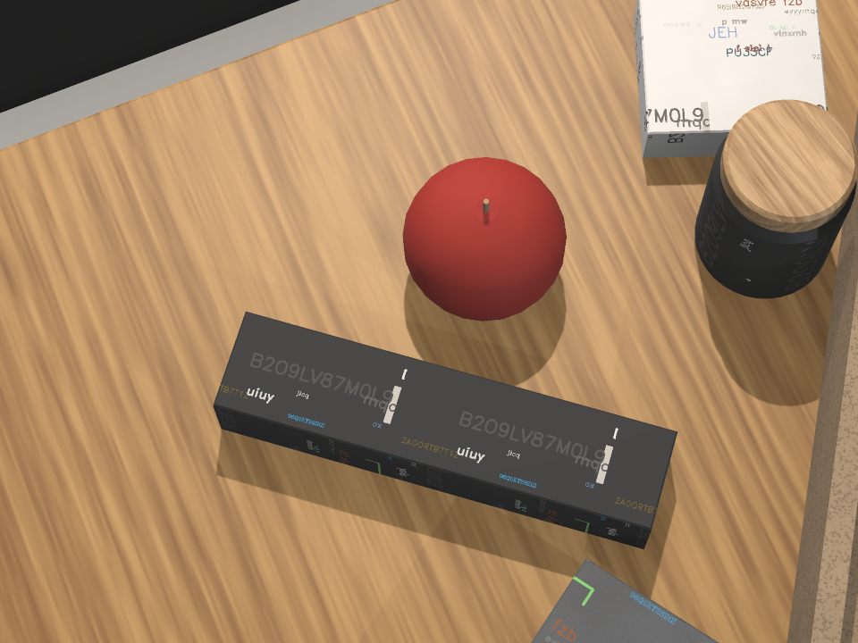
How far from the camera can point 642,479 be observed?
907 millimetres

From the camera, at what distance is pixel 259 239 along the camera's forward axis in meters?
0.987

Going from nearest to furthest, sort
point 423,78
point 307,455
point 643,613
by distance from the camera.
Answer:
point 643,613 < point 307,455 < point 423,78

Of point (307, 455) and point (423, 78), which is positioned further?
point (423, 78)

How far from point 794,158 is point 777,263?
0.054 meters

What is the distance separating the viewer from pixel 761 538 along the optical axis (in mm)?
936

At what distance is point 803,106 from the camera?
2.962ft

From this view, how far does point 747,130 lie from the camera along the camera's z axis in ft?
2.950

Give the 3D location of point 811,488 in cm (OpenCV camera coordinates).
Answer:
(17.1, 7.5, 93.1)

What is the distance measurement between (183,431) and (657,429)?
0.713ft

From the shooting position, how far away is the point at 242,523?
0.940m

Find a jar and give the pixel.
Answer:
(776,198)

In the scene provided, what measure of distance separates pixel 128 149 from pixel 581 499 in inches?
11.16

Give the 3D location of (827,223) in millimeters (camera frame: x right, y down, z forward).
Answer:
(173, -43, 903)

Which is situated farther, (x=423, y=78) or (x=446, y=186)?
(x=423, y=78)

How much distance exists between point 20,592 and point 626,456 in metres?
0.278

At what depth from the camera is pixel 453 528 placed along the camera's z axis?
36.96 inches

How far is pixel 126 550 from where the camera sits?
0.937 meters
